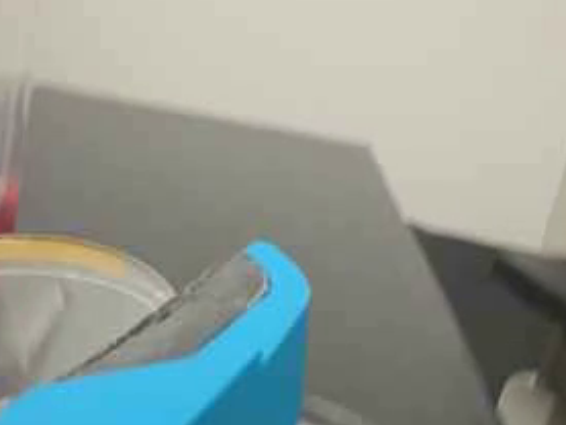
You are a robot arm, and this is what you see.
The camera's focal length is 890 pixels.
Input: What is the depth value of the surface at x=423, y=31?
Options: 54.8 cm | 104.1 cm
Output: 104.1 cm
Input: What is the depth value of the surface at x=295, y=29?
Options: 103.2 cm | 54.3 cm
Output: 103.2 cm
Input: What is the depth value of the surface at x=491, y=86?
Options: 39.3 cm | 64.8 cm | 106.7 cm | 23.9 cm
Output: 106.7 cm
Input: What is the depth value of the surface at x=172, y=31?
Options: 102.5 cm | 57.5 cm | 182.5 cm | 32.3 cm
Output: 102.5 cm
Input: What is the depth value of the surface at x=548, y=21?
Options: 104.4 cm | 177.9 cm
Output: 104.4 cm
